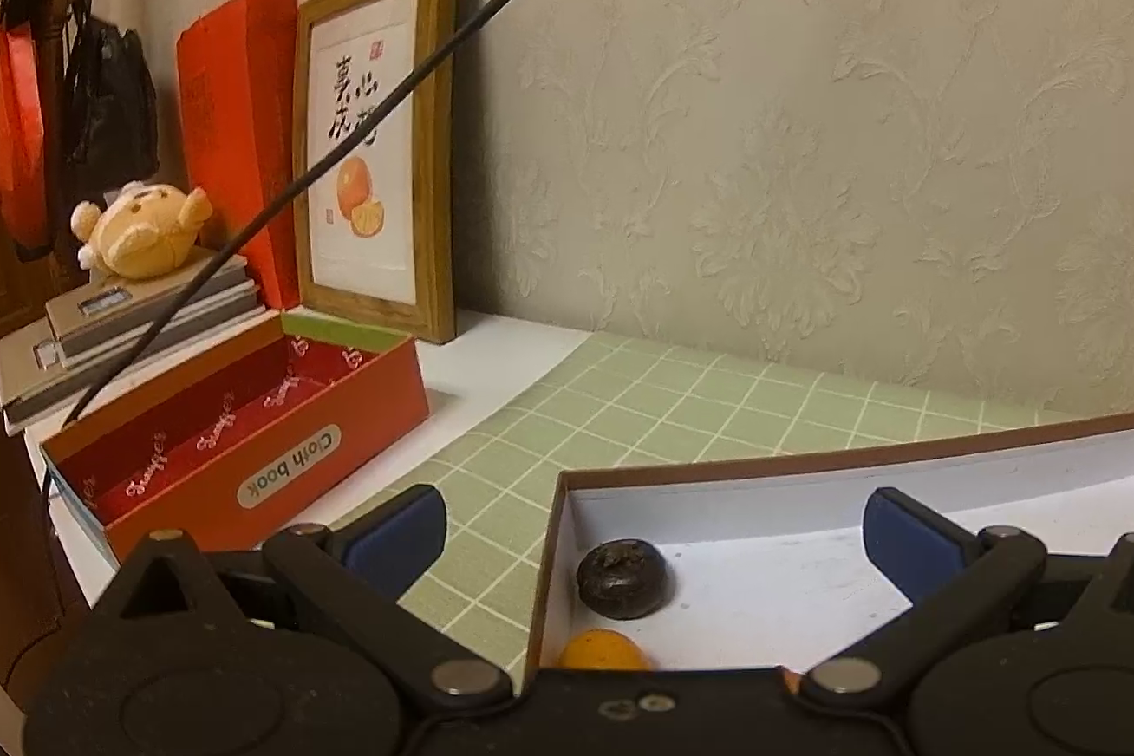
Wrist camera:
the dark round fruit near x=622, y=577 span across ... 3.9 cm
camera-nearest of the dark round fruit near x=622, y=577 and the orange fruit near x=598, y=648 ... the orange fruit
